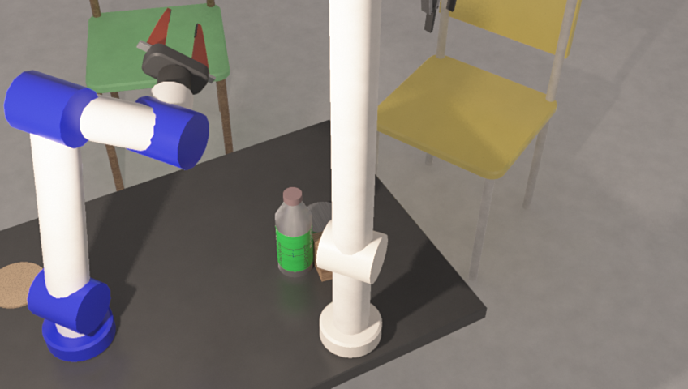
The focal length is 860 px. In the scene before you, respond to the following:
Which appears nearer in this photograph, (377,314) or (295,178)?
(377,314)

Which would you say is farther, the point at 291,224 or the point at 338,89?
the point at 291,224

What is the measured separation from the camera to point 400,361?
8.079ft

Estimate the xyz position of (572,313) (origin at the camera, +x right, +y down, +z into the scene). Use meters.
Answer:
(0.686, 0.357, 2.593)

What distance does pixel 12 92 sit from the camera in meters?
1.116

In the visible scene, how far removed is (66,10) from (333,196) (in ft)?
9.728

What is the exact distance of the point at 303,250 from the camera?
1.431 m

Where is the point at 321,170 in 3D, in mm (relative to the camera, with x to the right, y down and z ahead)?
(-43, -46, 1666)

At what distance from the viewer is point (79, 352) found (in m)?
1.327

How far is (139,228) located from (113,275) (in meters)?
0.115

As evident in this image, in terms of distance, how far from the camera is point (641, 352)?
2495 millimetres

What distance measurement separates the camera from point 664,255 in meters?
2.763

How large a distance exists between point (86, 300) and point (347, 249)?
1.319ft

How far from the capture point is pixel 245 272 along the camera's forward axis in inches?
58.25

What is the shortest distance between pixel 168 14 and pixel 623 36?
9.021ft

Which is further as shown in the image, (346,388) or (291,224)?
(346,388)

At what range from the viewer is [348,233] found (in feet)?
3.881
